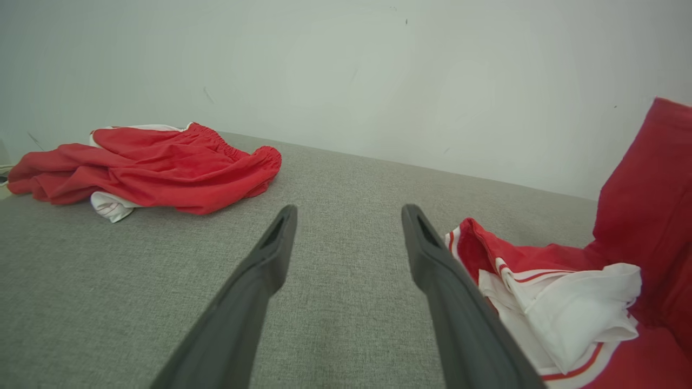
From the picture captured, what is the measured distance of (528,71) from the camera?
563 millimetres

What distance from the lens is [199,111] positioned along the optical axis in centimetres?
59.0

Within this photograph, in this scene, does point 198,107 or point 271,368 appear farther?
point 198,107

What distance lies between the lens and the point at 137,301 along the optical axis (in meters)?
0.172

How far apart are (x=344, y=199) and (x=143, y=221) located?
0.643ft

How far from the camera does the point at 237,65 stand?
0.550 meters

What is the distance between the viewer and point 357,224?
27.3 cm

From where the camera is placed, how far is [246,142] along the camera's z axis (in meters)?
0.434

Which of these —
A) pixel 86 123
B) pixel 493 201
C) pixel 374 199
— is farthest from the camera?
pixel 86 123

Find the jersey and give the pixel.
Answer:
[637, 216]

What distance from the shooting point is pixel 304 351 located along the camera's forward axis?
16.7 centimetres

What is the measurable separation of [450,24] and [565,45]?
10.38 inches

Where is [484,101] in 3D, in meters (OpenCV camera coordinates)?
(0.321, -0.192, 0.592)

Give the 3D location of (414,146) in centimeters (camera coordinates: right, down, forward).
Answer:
(17.3, -9.5, 63.7)

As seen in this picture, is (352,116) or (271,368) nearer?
(271,368)

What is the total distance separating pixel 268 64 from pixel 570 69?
661mm

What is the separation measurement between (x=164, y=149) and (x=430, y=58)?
52.0cm

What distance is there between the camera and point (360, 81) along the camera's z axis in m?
0.569
